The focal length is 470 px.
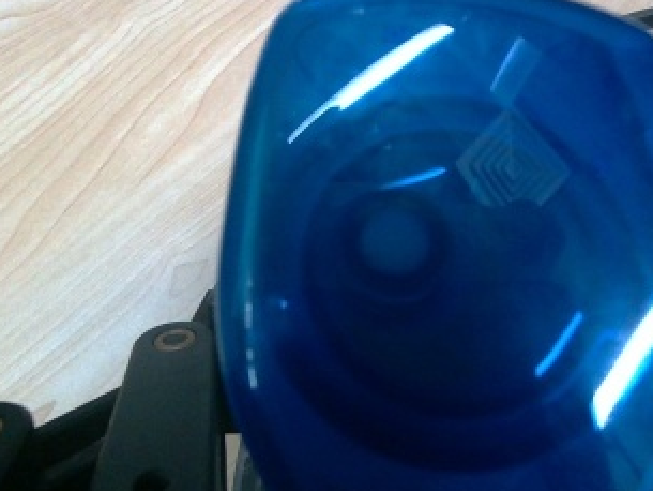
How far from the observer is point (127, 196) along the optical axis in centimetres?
20.9

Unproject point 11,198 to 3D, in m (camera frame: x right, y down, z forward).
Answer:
(-0.143, -0.021, 0.209)

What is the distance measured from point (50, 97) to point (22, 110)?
14mm

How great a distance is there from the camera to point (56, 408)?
187 millimetres

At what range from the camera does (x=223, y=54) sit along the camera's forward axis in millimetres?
227

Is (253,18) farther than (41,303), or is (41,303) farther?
(253,18)

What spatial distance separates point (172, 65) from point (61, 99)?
5.6cm

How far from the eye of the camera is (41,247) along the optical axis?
8.00 inches

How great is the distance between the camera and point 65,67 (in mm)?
226

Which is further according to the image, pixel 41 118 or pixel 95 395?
pixel 41 118

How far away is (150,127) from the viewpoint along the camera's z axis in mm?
217

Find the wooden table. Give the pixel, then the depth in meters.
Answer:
[35, 174], 0.212 meters

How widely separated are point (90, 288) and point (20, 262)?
0.114ft

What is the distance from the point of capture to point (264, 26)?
23.0 centimetres

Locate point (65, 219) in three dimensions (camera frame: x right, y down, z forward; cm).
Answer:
(-11.7, -1.2, 20.6)

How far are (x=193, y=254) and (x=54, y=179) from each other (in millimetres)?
76

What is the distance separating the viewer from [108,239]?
0.20m

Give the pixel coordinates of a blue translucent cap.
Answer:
(467, 258)

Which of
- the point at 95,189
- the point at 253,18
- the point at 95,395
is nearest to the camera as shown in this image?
the point at 95,395
